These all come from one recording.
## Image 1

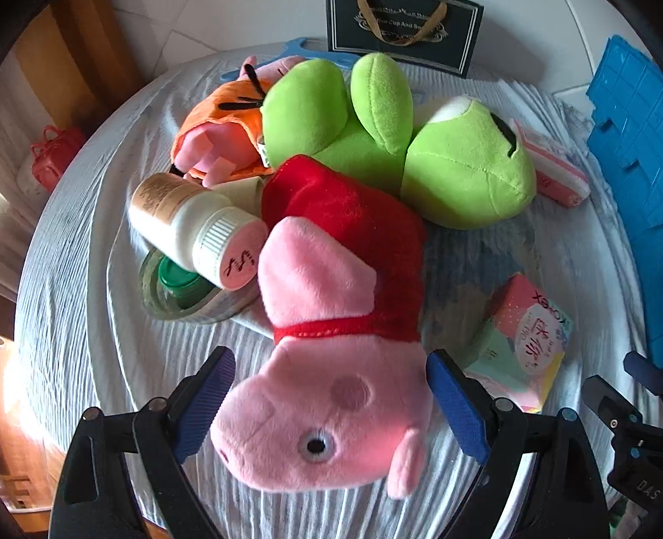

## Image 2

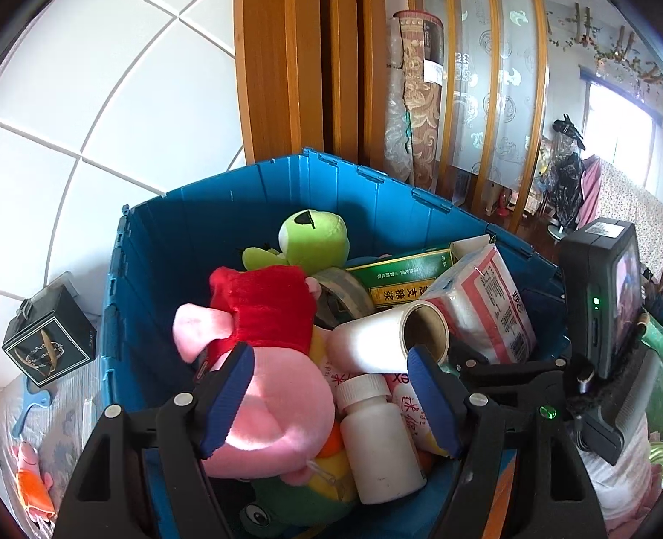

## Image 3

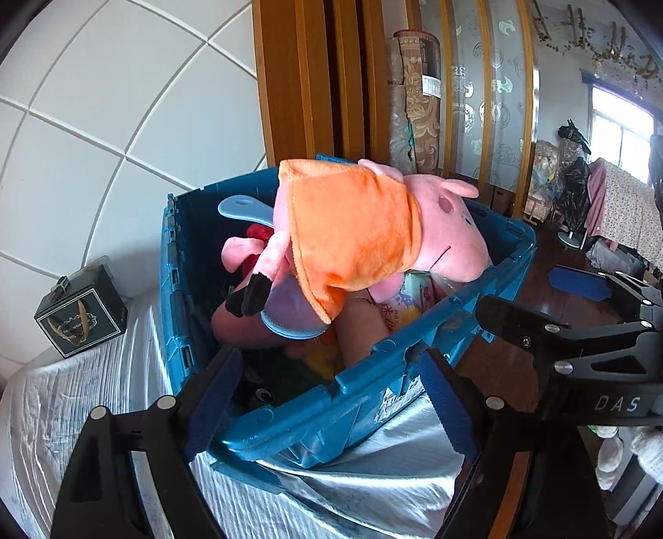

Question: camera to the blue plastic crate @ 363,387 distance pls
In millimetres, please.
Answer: around 148 mm

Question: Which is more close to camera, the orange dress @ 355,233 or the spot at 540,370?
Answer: the spot at 540,370

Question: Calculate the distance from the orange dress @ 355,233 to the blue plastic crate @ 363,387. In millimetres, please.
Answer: around 98 mm

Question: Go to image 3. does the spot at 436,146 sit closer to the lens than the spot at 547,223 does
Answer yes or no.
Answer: yes

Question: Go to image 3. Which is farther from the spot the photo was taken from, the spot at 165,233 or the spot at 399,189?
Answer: the spot at 165,233

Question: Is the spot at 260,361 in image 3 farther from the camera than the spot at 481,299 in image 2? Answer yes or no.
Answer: yes

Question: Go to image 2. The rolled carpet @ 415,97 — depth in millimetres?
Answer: around 807 mm

